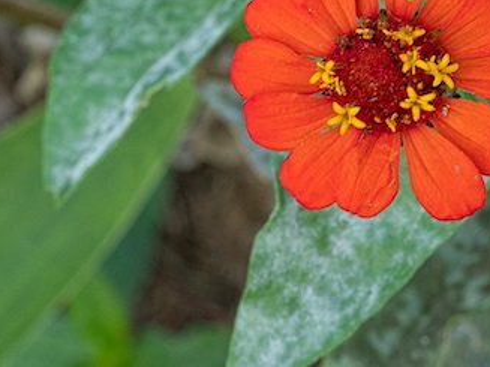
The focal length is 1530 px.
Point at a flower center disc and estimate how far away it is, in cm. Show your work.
Position in the image: (384, 75)
Opposite edges: (324, 90), (457, 65)
Size in pixels = sqrt((457 - 324)^2 + (90 - 65)^2) = 135 px
Physical size ≈ 2.1 cm
Distance = focal length * physical size / size in pixels = 1530 * 2.1 / 135 = 23.8 cm
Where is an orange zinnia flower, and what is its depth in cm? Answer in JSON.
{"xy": [387, 78], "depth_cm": 24.2}
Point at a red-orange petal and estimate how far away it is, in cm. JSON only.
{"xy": [487, 21], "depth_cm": 22.9}
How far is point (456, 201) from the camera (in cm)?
22.8
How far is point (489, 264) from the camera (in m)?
0.311
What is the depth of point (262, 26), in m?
0.235
